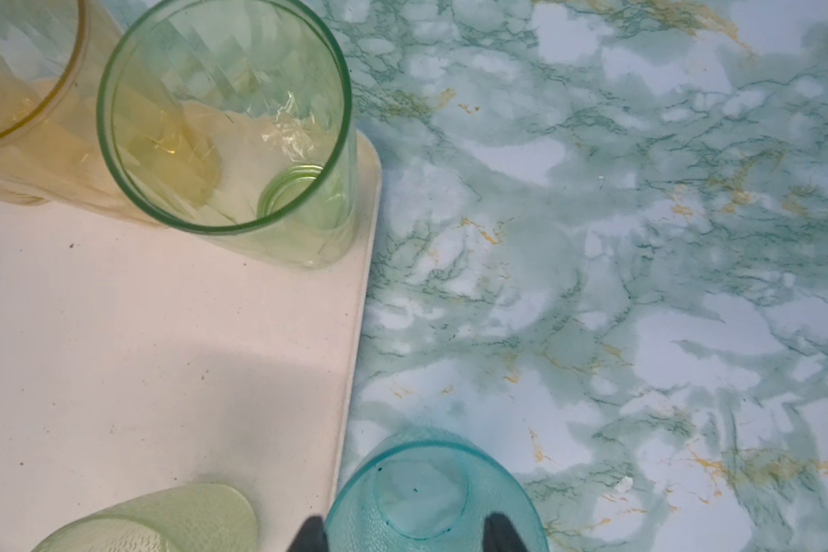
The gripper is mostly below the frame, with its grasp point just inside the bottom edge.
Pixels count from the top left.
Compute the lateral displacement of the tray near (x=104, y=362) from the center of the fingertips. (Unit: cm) left: 17.0
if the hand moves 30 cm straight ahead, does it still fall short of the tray no
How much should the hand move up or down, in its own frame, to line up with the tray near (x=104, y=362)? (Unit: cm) down: 8.0
